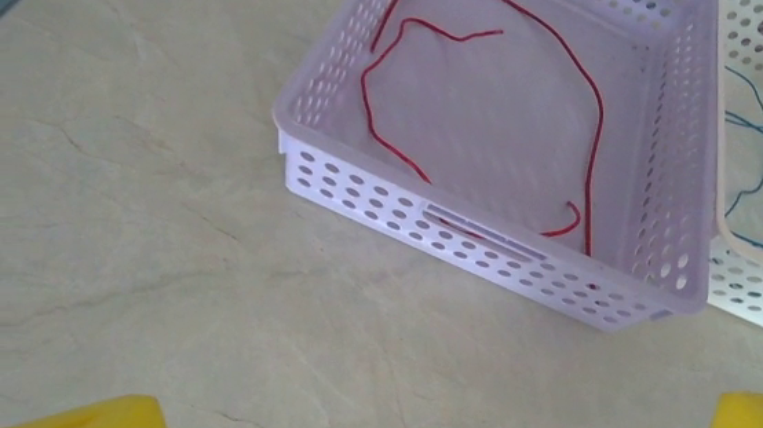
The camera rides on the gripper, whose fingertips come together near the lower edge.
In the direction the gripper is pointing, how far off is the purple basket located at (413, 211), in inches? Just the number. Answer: 8.1
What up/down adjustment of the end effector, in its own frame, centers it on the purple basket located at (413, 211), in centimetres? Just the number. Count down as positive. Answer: 5.7
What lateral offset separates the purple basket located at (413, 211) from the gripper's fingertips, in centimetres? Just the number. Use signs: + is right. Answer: -1.1
